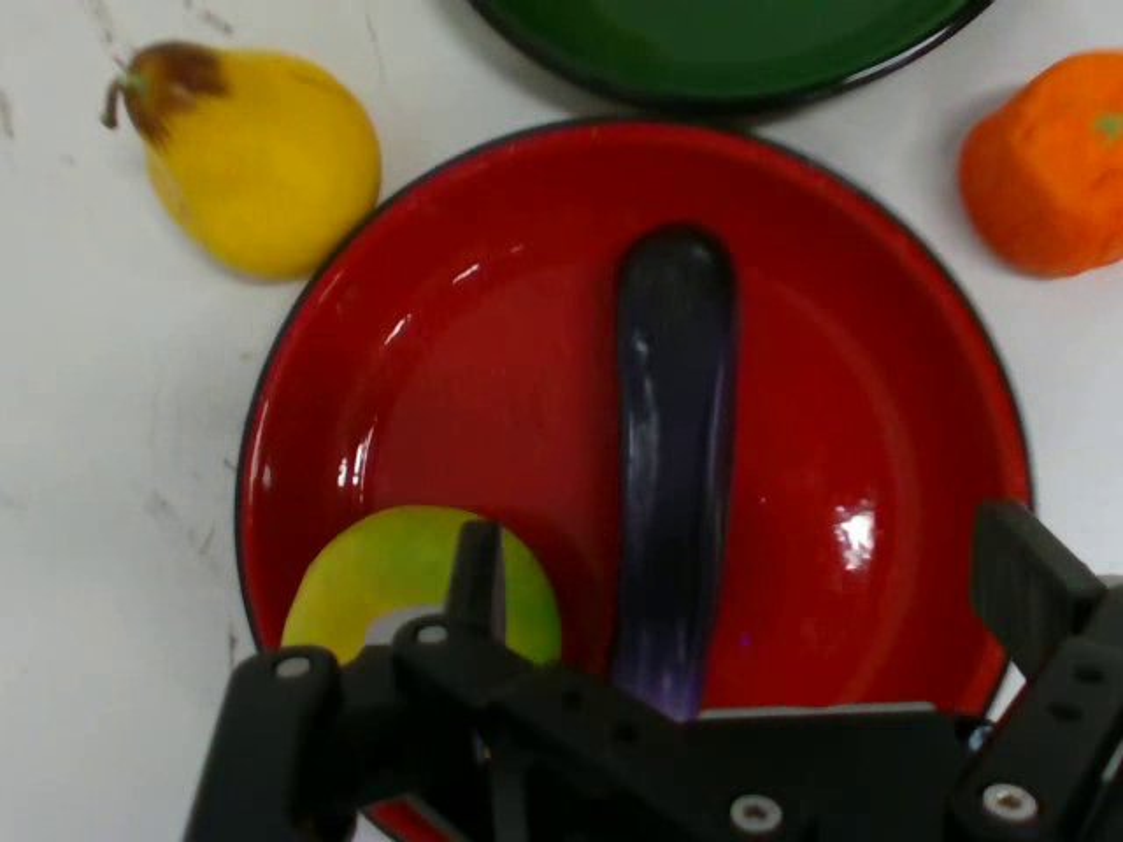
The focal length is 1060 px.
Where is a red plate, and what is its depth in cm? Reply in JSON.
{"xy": [443, 369], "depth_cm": 35.4}
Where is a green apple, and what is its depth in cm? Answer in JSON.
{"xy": [383, 574], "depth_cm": 28.4}
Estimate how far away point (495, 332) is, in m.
0.352
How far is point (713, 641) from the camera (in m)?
0.309
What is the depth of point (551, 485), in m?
0.345
